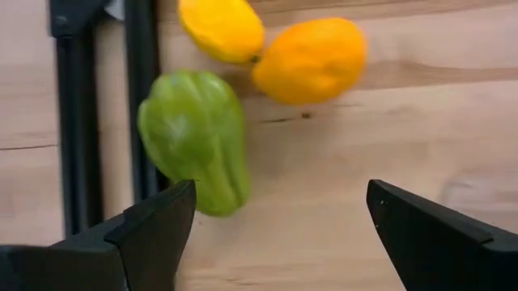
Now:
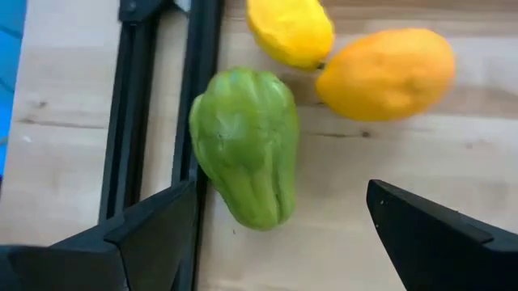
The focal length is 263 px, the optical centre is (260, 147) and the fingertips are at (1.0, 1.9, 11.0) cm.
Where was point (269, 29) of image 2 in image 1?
[202, 31]
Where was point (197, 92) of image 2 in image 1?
[142, 98]
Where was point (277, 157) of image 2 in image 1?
[225, 149]
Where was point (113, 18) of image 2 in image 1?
[43, 32]
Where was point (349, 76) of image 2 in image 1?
[278, 66]
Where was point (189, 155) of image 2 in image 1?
[145, 158]
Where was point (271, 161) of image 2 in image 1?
[220, 153]
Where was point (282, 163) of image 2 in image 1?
[231, 153]
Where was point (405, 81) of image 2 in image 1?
[328, 65]
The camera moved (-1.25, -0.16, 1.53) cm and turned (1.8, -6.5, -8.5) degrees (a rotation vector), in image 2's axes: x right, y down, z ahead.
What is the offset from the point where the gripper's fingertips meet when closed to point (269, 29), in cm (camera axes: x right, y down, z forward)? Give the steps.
In image 1: (202, 31)
Lens distortion: small
Without the rotation = (202, 31) rotated by (-1.8, 6.5, 8.5) degrees = (250, 37)
Parallax in x = 250 - 269 = -19 px
Pixels from centre = 250 - 260 = -10 px
Depth = (focal length * move right - pixels from centre * move ahead) / parallax = (263 * (-1.25) - (-10) * 1.53) / (-19) = (-328.75 - (-15.3)) / (-19) = -313.45 / (-19) = 16.5 cm
Right of the camera = (x - centre x) * depth / focal length = (269 - 260) * 16.5 / 263 = 0.6 cm
Down from the camera = (y - centre y) * depth / focal length = (29 - 147) * 16.5 / 263 = -7.4 cm
From the fingertips = (right, down, depth) - fingertips = (0.6, -7.4, 16.5) - (1.0, 1.9, 11.0) = (-0.4, -9.3, 5.5) cm
Between the fingers? no
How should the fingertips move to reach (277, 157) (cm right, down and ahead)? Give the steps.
In image 1: (225, 149)
Lens distortion: small
Without the rotation = (225, 149) rotated by (-1.8, 6.5, 8.5) degrees = (254, 154)
Parallax in x = 254 - 277 = -23 px
Pixels from centre = 254 - 260 = -6 px
Depth = (focal length * move right - pixels from centre * move ahead) / parallax = (263 * (-1.25) - (-6) * 1.53) / (-23) = (-328.75 - (-9.18)) / (-23) = -319.57 / (-23) = 13.9 cm
Right of the camera = (x - centre x) * depth / focal length = (277 - 260) * 13.9 / 263 = 0.9 cm
Down from the camera = (y - centre y) * depth / focal length = (157 - 147) * 13.9 / 263 = 0.5 cm
From the fingertips = (right, down, depth) - fingertips = (0.9, 0.5, 13.9) - (1.0, 1.9, 11.0) = (-0.1, -1.4, 2.9) cm
Between the fingers? no
